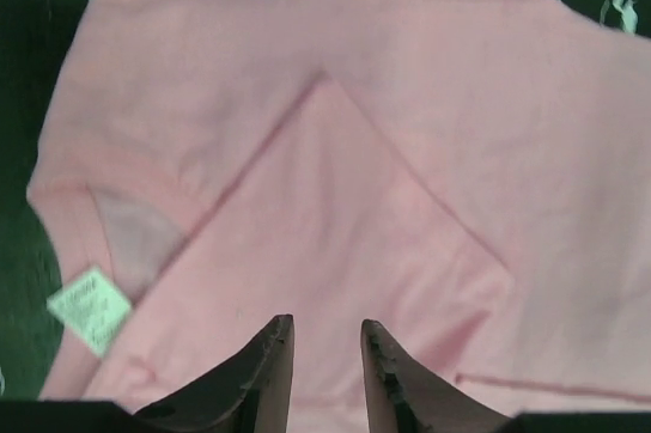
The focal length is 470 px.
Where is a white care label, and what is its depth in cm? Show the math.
Pixel: (90, 306)
Opposite edges: (69, 285), (116, 332)
Apparent size = sqrt((116 - 69)^2 + (332 - 285)^2) = 66 px
Real size: about 3.4 cm
Distance = focal length * real size / apparent size = 470 * 3.4 / 66 = 24.2 cm
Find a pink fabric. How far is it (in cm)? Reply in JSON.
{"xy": [449, 160], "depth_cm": 27.9}
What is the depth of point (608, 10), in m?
0.28
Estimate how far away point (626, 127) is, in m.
0.31
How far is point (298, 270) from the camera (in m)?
0.27
